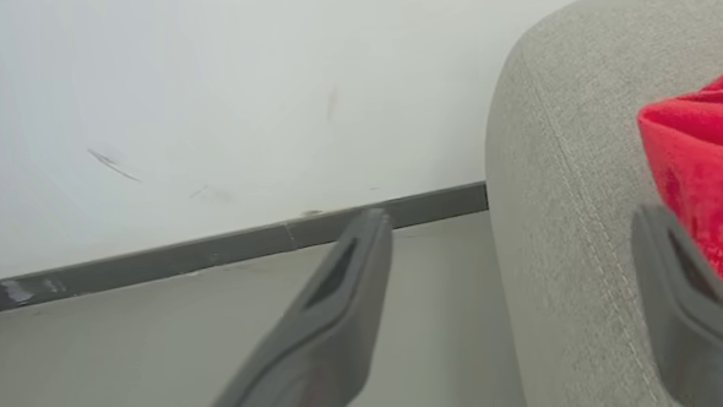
Query: For this image, is the camera closer to point [347, 321] or not, when compared with point [69, 258]?
Result: yes
Query: Can you tell if point [174, 164] is more than 2000 mm away from the camera?
Result: no
Query: If I drew a straight line from point [174, 164] to point [313, 389], how long would it be? I need it in millimetres. Just the number.
Result: 741
Query: Determine the distance from point [425, 107] to point [6, 346]. I need it in millimetres. Just the number.
Result: 611
Query: quick check: point [6, 346] or point [514, 33] closer to cam?
Result: point [514, 33]
Query: For this photo, is point [425, 107] or point [313, 389] closer to the camera?
Result: point [313, 389]
